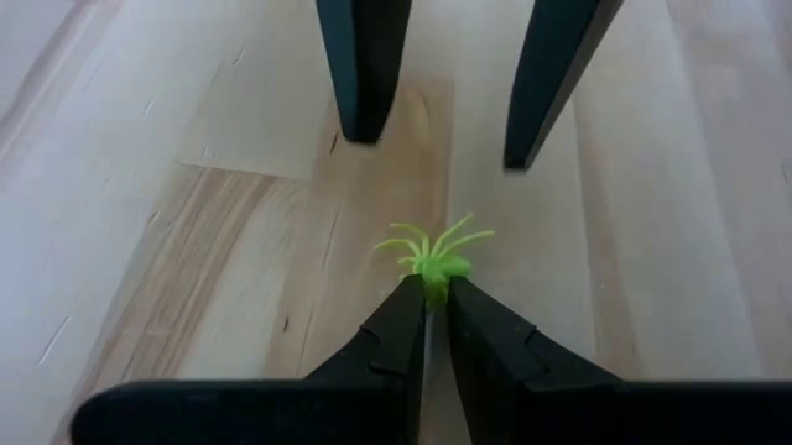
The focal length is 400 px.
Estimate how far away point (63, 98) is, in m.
0.130
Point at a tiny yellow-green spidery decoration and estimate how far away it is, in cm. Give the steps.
Pixel: (438, 265)
Edges: (406, 224), (466, 276)
Apparent size = sqrt((466 - 406)^2 + (276 - 224)^2) = 79 px
True size: about 2.3 cm
Distance = focal length * true size / apparent size = 400 * 2.3 / 79 = 11.6 cm
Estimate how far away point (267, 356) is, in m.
0.102
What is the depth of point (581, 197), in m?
0.127
